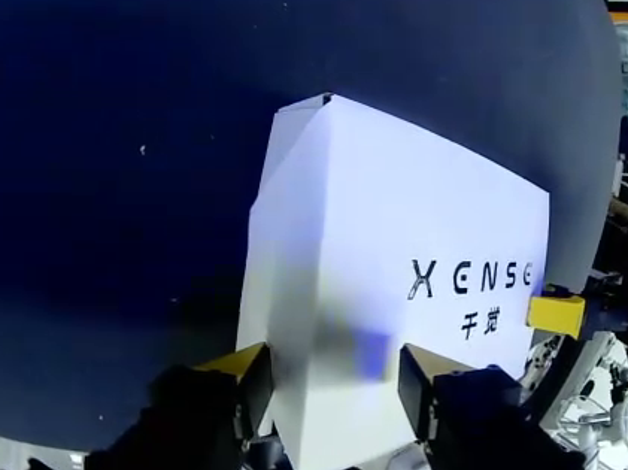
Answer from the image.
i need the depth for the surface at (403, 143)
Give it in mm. ~107mm
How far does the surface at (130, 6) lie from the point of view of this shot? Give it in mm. ~84mm
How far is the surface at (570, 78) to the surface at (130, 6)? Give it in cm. ~40.2cm
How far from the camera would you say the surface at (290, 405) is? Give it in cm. ~10.7cm
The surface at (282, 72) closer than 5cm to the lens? no
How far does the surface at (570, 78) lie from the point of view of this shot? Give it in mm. ~234mm
